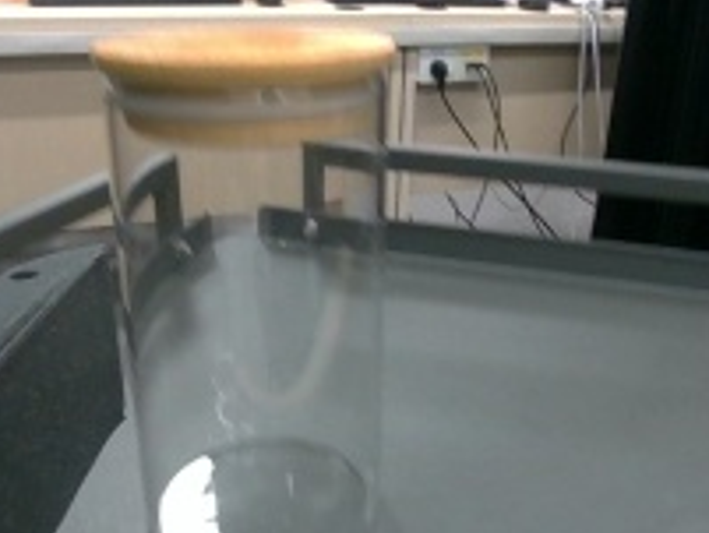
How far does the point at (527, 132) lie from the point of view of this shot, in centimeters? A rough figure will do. Depth: 174 cm.
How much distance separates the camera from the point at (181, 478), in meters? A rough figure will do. Roughly 0.19 m from the viewpoint.
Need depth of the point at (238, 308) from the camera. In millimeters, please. Close to 169 mm.
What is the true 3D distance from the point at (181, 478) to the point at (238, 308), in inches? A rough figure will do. 2 in
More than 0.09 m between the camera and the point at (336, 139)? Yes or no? Yes.
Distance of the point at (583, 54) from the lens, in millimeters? The camera is 1684 mm from the point at (583, 54).
